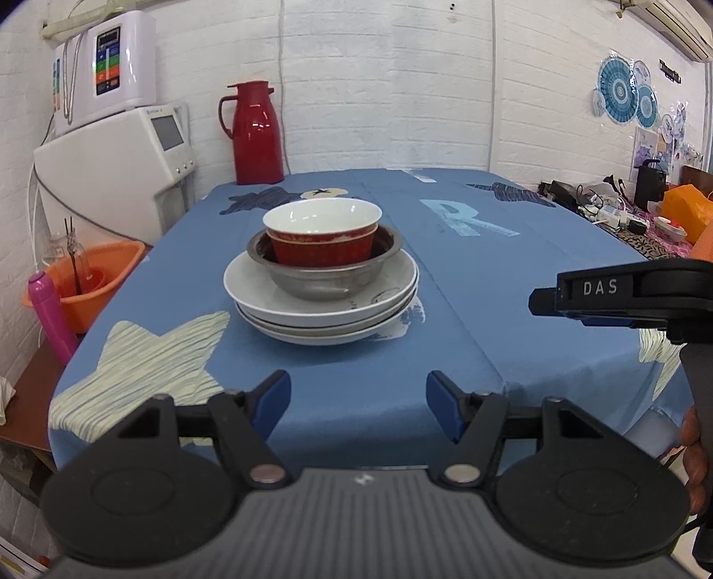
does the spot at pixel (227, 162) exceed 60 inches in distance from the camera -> No
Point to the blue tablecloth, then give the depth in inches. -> (468, 285), 14.5 inches
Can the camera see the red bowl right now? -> Yes
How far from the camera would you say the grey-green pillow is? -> Grey-green pillow not found
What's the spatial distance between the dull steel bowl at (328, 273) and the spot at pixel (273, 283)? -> 3.0 inches
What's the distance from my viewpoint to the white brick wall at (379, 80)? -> 32.9 inches
